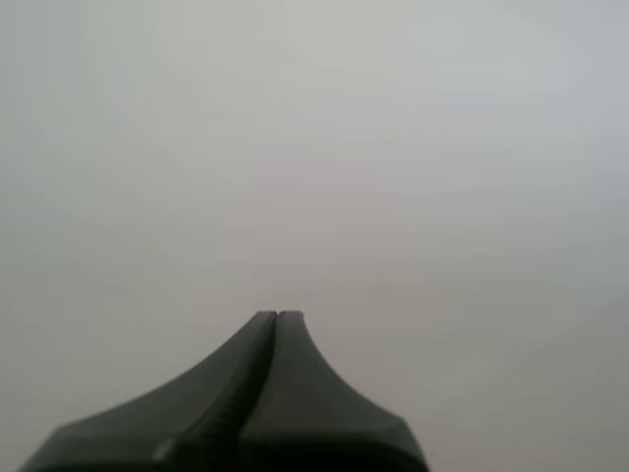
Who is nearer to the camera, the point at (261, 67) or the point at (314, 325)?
The point at (261, 67).
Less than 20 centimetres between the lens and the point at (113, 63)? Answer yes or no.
No.
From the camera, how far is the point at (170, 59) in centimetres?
37.3 centimetres.
